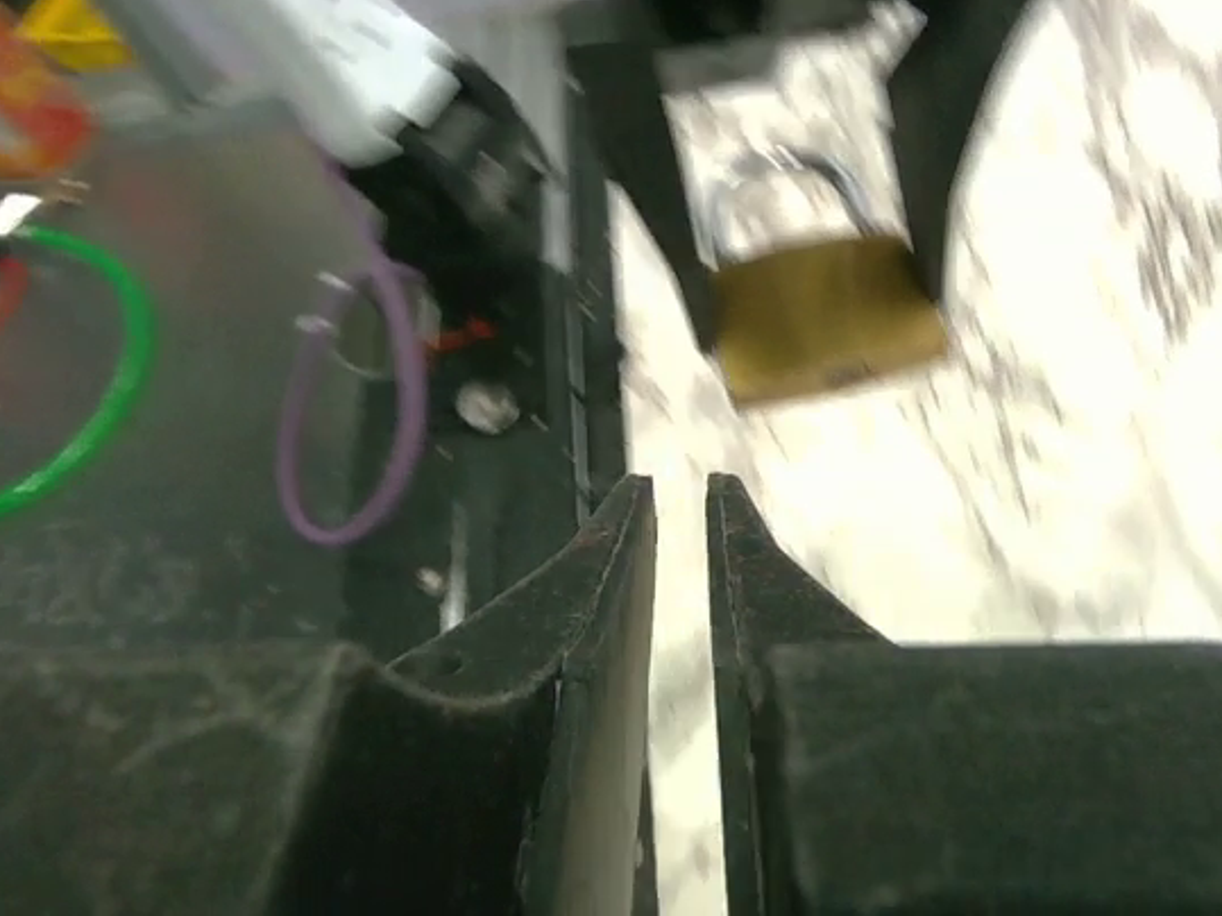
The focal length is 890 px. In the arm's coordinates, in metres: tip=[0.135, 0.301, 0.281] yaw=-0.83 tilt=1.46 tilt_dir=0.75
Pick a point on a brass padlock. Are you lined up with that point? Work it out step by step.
Brass padlock: pixel (835, 314)
Going straight down, the gripper lands at: (800, 780)
Gap right in the picture ≈ 0.031 m
Gap up in the picture ≈ 0.093 m
Picture right, in the arm's axes = (cos(yaw), sin(yaw)) = (cos(-0.83), sin(-0.83)) = (0.675, -0.738)
Picture up, in the arm's axes = (-sin(yaw), cos(yaw)) = (0.738, 0.675)
Move = gap right · picture right + gap up · picture up = 0.031 · (0.675, -0.738) + 0.093 · (0.738, 0.675) = (0.090, 0.040) m
Target = tip + move = (0.135, 0.301) + (0.090, 0.040) = (0.225, 0.341) m
Length of the move = √(0.090² + 0.040²) = 0.098 m
Lined up (within 0.02 m)? 0.098 ≥ 0.02, so no
